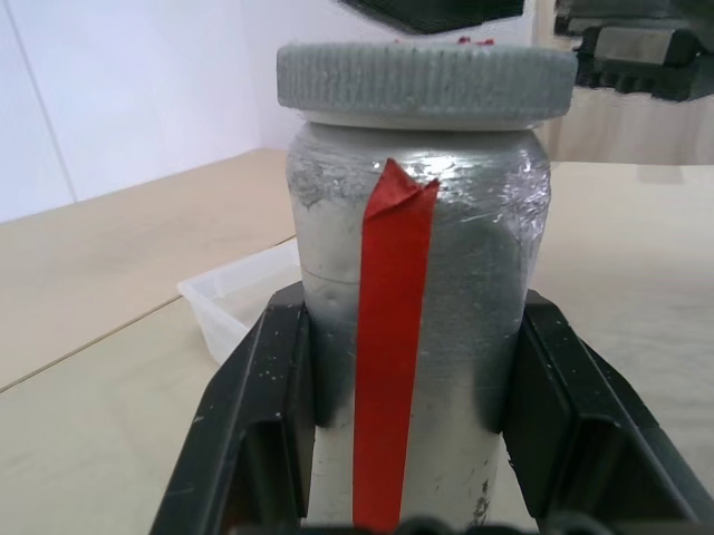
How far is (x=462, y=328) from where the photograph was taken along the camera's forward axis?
6.8 cm

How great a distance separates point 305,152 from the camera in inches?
2.71

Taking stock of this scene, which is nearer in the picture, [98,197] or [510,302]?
[510,302]

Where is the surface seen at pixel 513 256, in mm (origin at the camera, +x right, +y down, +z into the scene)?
(23, -2, 67)

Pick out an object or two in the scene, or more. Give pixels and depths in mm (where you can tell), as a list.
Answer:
- jar (418, 336): 67 mm
- clear box (240, 301)

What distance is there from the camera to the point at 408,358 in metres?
0.07

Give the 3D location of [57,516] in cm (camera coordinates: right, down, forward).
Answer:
(-11.5, 9.4, 16.2)

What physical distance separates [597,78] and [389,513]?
126 mm

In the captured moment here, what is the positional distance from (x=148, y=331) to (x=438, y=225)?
272 mm

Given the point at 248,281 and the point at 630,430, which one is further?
the point at 248,281

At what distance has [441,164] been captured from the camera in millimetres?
62

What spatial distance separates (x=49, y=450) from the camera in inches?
7.61

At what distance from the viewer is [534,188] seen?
0.07 m

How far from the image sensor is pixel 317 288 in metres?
0.07

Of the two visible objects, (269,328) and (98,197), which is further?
(98,197)

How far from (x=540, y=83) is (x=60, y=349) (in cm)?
30.9

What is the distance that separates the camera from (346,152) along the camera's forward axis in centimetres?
6.5
